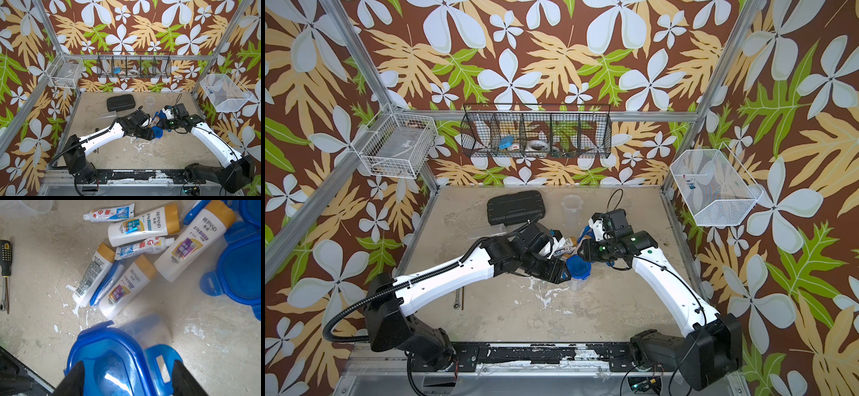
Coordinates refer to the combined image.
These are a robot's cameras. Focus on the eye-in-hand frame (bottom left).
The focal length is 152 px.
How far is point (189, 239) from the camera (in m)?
0.213
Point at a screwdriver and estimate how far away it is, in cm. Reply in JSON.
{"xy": [5, 257], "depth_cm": 40.8}
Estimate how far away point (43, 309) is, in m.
0.373
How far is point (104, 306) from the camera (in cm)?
27.3
